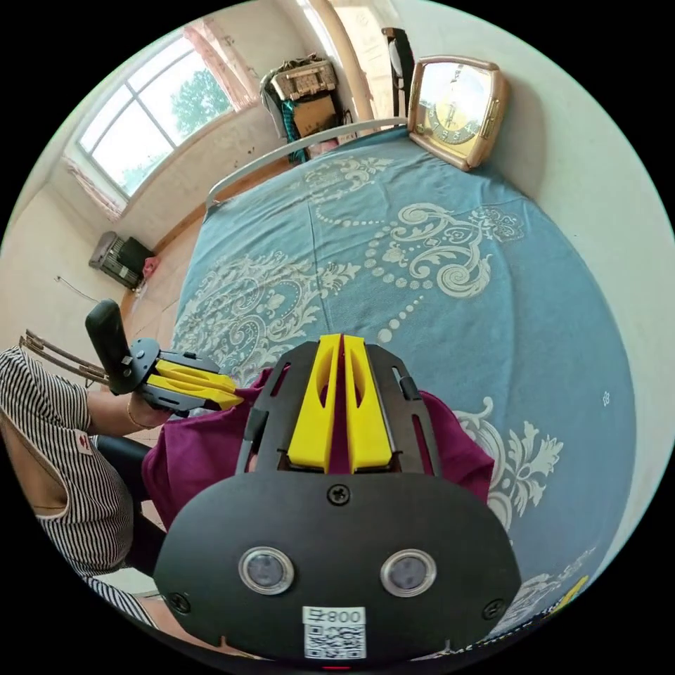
please estimate depth for the surface at <231, 432>
(in inches) No need to be exact.
10 inches
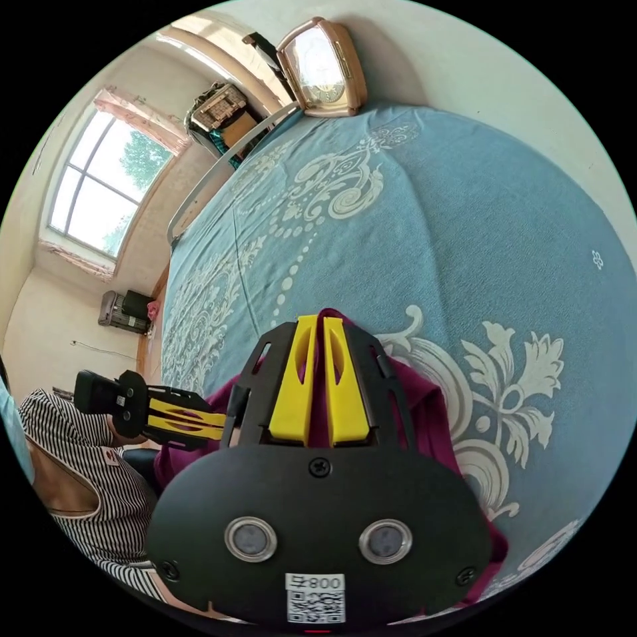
please estimate depth for the surface at <324, 216>
(in inches) No need to be exact.
9 inches
